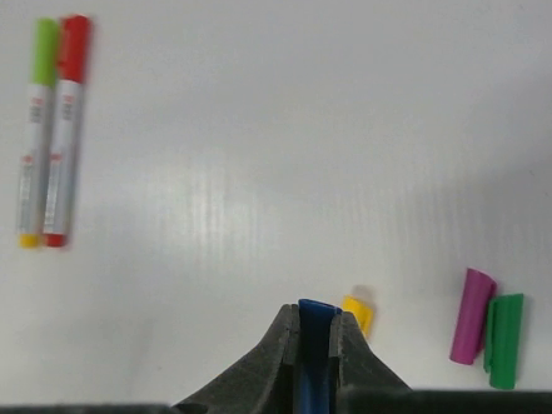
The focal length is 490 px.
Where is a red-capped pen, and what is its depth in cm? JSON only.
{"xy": [75, 31], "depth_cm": 29.2}
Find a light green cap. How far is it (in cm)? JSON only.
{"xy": [48, 29], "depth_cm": 30.0}
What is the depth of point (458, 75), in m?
0.235
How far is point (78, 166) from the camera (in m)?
0.291
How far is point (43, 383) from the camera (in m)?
0.283
